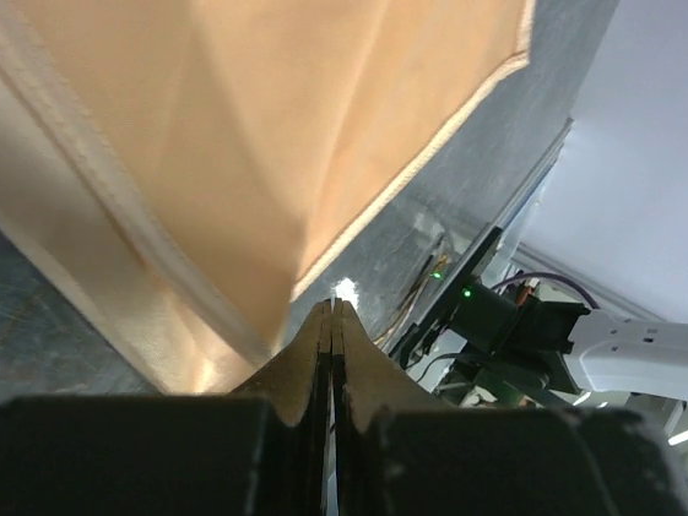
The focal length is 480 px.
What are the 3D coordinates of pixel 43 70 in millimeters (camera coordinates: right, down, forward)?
(-48, -30, 74)

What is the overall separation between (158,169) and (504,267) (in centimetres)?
82.1

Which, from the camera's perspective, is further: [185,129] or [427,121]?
[427,121]

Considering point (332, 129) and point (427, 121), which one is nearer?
point (332, 129)

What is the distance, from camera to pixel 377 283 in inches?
11.66

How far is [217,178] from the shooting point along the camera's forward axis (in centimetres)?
12.2

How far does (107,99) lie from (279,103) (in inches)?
1.93

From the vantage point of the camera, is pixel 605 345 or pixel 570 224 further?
pixel 570 224

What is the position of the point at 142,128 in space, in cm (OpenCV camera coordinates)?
(-4.1, -2.6, 9.6)

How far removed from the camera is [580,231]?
771 millimetres

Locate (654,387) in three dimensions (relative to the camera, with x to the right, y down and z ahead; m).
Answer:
(0.261, 0.109, 0.406)

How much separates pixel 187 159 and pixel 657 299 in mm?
848

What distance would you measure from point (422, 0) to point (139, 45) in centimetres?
11.0

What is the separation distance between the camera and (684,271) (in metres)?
0.698

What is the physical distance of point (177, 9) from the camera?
87mm

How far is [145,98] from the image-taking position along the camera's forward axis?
9.2cm

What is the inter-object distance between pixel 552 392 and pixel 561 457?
0.503 metres

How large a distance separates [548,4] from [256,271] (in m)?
0.253

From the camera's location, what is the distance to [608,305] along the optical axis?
83.2 centimetres

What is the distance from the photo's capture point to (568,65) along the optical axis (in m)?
0.431

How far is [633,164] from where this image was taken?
63.2 centimetres

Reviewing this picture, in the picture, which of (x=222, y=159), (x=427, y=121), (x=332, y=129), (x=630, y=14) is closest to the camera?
(x=222, y=159)

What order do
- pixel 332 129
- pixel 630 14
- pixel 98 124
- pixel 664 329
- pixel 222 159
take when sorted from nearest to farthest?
1. pixel 98 124
2. pixel 222 159
3. pixel 332 129
4. pixel 664 329
5. pixel 630 14
